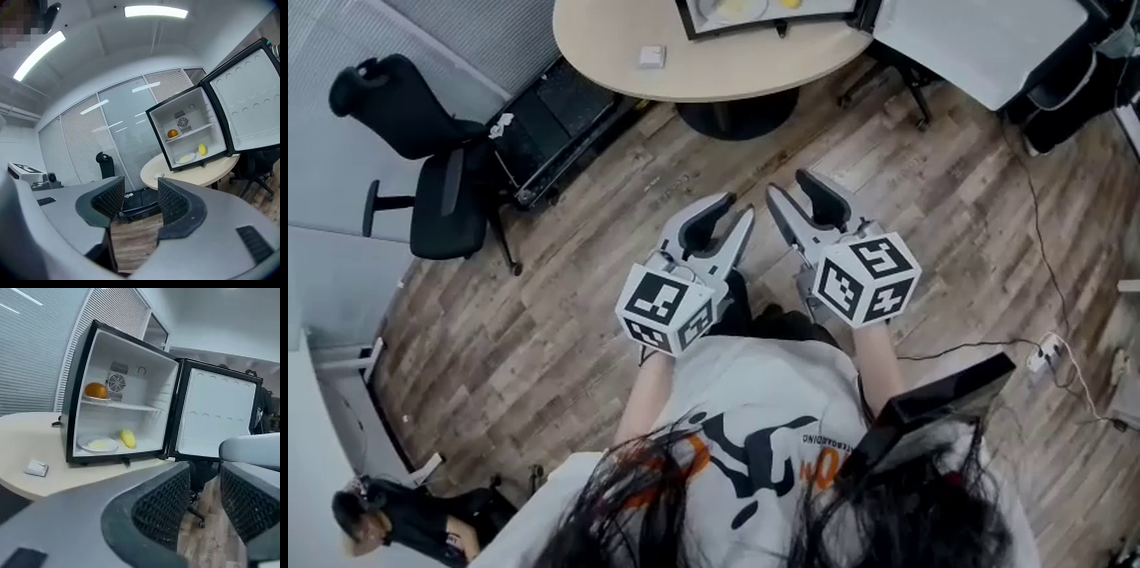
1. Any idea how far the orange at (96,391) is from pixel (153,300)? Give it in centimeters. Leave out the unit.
236.3
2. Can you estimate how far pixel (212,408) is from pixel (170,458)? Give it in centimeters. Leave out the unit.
30.2
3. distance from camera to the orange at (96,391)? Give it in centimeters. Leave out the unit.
56.4
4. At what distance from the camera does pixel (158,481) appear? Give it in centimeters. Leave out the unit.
9.3
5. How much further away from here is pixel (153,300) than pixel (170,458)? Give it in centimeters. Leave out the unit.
122.9
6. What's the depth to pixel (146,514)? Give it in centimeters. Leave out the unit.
8.3
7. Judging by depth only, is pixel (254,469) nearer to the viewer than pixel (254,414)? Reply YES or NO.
YES
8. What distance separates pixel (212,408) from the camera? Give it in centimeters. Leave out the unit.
59.8
